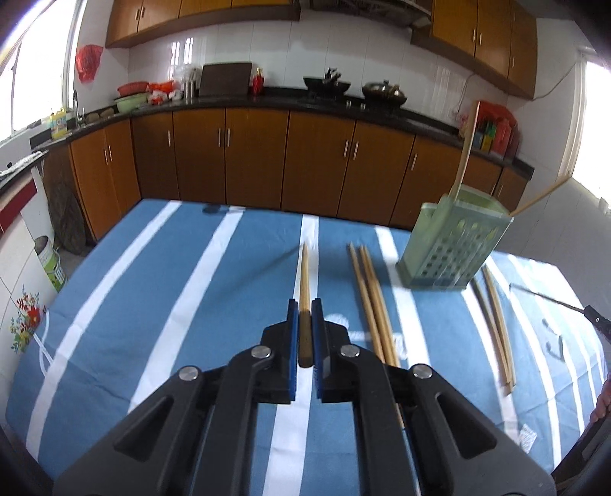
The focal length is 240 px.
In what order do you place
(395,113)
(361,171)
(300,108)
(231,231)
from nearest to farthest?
(231,231) → (300,108) → (361,171) → (395,113)

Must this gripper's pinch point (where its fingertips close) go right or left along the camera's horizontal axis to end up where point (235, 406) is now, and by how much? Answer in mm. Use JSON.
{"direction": "left", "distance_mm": 18}

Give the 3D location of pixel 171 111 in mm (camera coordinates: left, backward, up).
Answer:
(833, -1103, 857)

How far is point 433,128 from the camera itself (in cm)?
155.1

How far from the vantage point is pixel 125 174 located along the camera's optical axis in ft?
4.053

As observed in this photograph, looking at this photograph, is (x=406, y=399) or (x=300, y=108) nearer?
(x=406, y=399)

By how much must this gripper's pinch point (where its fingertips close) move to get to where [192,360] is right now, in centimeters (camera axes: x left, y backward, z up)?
(10.6, -5.5, -7.1)

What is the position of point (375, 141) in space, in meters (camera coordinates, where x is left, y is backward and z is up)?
(-0.410, -1.213, 0.622)

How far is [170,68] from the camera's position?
4.312 ft

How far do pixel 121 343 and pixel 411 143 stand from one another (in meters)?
1.501

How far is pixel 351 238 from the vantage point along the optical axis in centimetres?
37.5

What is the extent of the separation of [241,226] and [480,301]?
0.405 metres

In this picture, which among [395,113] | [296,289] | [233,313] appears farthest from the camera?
[395,113]

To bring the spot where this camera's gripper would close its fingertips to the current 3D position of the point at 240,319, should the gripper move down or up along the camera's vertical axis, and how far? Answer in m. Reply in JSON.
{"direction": "down", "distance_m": 0.039}

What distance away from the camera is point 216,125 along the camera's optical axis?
1180 millimetres

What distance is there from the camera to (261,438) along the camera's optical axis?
0.142m

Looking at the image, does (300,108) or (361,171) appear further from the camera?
(361,171)

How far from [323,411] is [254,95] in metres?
1.828

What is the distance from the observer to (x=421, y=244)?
10.67 inches

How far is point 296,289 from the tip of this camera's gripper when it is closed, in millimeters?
147

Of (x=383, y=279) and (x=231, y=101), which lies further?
(x=231, y=101)

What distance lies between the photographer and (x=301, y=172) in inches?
53.77

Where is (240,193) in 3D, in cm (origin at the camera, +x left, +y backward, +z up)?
(42.1, -146.6, 36.5)

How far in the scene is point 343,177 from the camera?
1.372 m

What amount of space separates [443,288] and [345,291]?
0.520 ft

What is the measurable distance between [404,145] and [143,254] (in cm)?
138.8

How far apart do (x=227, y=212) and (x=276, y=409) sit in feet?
1.051
